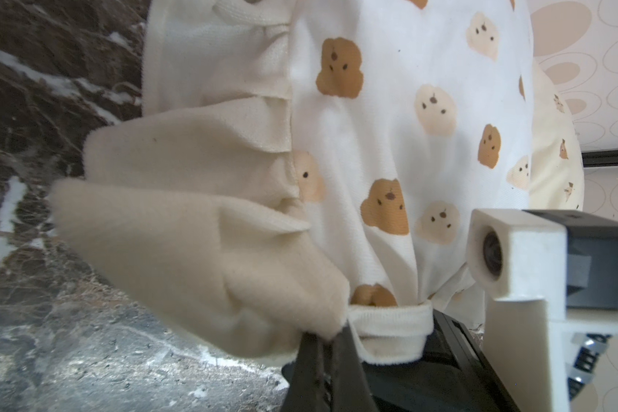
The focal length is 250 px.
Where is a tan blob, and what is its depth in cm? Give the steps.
Position in the image: (339, 80)
Edge pixels: (321, 64), (360, 71)
Size in the image = sqrt((360 - 321)^2 + (71 - 64)^2) = 40 px
True size: about 2.2 cm
Distance = focal length * true size / size in the image = 250 * 2.2 / 40 = 13.8 cm
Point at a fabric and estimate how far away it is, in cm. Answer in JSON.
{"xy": [556, 174], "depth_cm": 37.0}
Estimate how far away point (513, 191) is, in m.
0.216
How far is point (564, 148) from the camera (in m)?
0.386
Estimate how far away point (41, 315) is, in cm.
13.0
